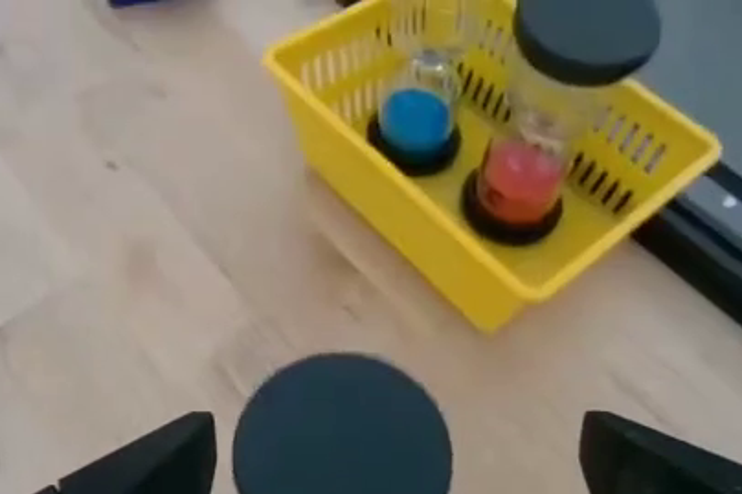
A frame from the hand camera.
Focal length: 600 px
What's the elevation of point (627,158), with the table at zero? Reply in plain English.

Its height is 36 mm.

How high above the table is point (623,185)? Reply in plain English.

Its height is 25 mm.

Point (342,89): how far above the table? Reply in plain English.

Its height is 27 mm.

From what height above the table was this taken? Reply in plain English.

It's 219 mm up.

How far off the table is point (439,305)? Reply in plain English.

It's 0 mm up.

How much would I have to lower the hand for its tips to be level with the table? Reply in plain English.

I'd estimate 114 mm.

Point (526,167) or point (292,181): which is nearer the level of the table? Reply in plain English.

Point (292,181) is lower.

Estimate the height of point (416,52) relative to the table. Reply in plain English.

It's 56 mm up.

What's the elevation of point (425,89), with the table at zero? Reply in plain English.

It's 41 mm up.

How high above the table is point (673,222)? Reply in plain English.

It's 19 mm up.

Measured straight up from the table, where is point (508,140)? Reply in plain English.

Its height is 45 mm.

